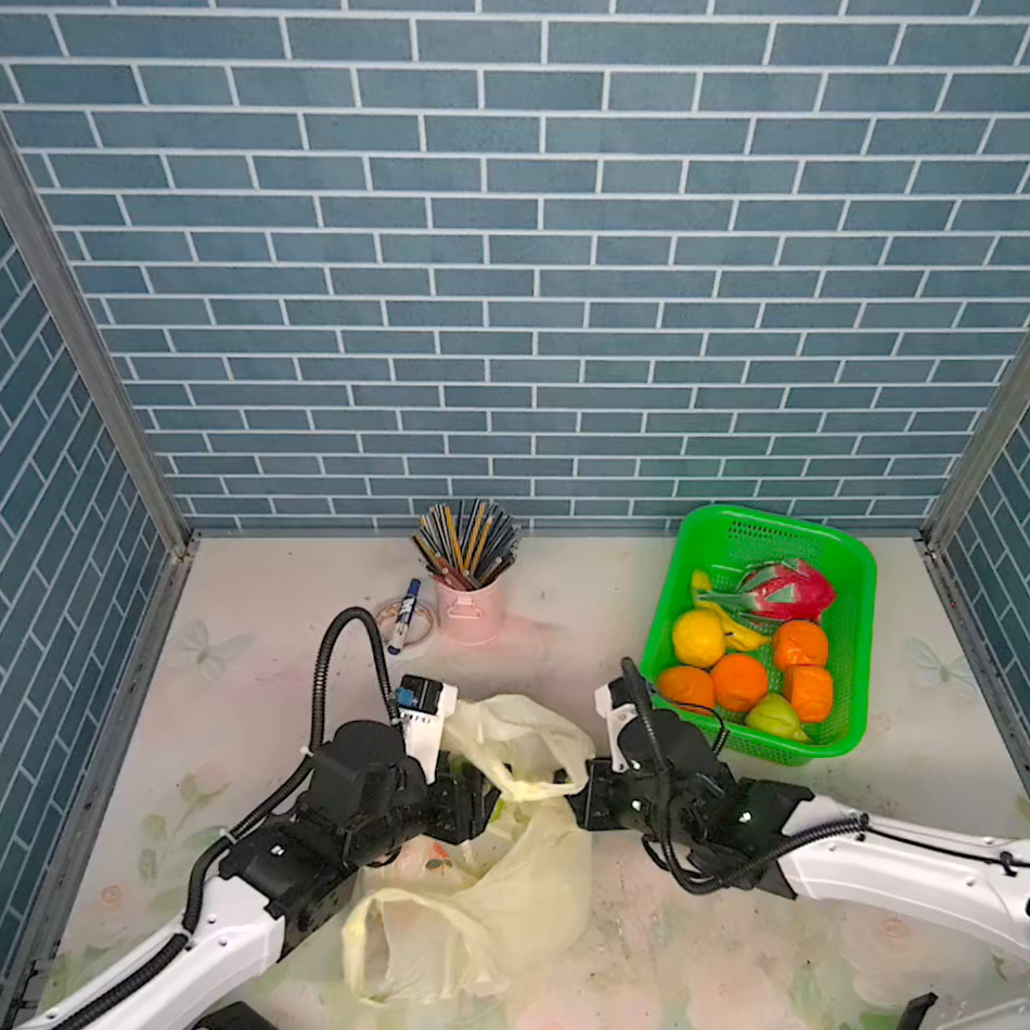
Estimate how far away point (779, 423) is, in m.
1.114
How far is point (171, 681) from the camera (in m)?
1.070
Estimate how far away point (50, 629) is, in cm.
95.1
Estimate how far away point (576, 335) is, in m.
1.006
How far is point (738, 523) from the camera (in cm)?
114.7
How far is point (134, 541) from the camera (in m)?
1.164
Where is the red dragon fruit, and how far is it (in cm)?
(780, 590), 106.5 cm
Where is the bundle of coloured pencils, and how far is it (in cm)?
(468, 545), 105.6 cm
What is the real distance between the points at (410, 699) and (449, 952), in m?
0.226
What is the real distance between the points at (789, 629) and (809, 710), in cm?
12.9
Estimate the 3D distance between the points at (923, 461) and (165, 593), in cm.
115.0
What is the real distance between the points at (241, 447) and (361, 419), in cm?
18.9
